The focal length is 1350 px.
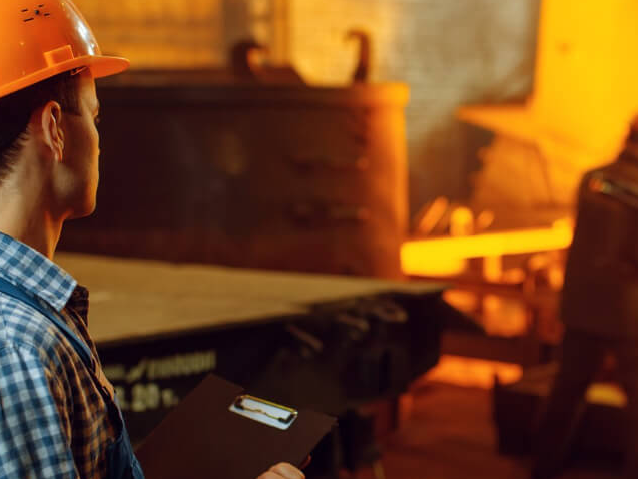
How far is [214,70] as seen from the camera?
8.06 m

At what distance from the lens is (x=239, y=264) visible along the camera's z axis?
6.78 meters

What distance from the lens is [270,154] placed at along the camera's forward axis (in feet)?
22.3

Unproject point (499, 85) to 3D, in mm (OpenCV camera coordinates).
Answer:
(2280, -1941, 17053)

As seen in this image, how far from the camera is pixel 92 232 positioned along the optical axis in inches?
270

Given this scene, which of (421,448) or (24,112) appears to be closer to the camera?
(24,112)

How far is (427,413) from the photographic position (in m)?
8.52

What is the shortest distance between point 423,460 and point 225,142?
2035 millimetres

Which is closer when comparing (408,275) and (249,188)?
(249,188)

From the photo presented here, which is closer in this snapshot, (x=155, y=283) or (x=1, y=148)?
(x=1, y=148)

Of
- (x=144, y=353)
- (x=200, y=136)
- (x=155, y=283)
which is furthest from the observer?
(x=200, y=136)

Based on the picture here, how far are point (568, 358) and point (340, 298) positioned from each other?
10.6ft

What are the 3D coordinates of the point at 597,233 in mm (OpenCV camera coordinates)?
(1347, -27, 6485)

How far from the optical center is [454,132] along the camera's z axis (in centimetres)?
1646

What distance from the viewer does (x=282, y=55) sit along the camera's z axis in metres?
14.2

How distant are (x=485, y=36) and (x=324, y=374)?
13689 mm

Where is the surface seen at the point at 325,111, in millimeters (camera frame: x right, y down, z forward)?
(33, -653, 6963)

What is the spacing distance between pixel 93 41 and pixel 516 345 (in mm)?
6725

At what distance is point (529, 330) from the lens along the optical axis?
8.30 m

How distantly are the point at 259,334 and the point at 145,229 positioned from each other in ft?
11.5

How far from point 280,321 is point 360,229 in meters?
3.71

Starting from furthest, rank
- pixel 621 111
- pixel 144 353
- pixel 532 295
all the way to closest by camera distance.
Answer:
pixel 621 111 > pixel 532 295 > pixel 144 353

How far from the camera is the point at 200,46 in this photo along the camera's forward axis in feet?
46.1
